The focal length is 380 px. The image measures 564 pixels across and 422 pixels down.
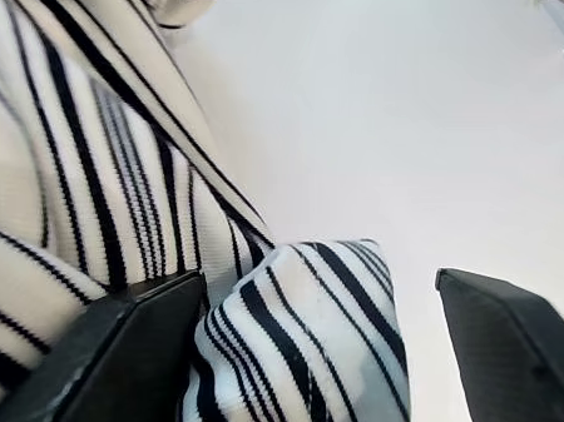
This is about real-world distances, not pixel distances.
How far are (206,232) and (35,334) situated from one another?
0.045 metres

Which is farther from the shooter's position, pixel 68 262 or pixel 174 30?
pixel 174 30

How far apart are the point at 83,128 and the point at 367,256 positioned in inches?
3.00

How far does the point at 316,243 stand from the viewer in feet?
0.333

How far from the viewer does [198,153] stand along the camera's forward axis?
0.126 meters

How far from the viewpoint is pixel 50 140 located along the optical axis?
9.1 centimetres

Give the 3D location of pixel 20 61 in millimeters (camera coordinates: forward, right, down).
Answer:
(95, -57, -32)

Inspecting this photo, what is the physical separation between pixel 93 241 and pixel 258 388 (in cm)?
4.9

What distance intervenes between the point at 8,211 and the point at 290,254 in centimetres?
5.7

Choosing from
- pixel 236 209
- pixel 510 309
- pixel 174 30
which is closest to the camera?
pixel 510 309

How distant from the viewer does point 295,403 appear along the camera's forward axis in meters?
0.075

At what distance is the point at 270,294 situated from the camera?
0.090 m

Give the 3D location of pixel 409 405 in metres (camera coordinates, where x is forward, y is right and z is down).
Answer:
(0.080, 0.029, 0.044)

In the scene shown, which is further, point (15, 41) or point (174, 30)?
point (174, 30)

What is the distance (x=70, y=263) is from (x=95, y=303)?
16 millimetres

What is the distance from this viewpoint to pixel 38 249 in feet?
0.256

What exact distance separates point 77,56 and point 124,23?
2.2cm

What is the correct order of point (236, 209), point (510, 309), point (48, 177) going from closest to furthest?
point (510, 309)
point (48, 177)
point (236, 209)

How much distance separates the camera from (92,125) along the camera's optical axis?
0.324 ft

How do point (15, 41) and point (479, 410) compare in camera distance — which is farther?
point (15, 41)

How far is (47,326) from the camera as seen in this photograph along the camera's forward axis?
0.237ft

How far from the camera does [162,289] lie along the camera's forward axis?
79 millimetres

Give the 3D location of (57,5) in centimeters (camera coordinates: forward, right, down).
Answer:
(11.6, -5.9, -5.4)
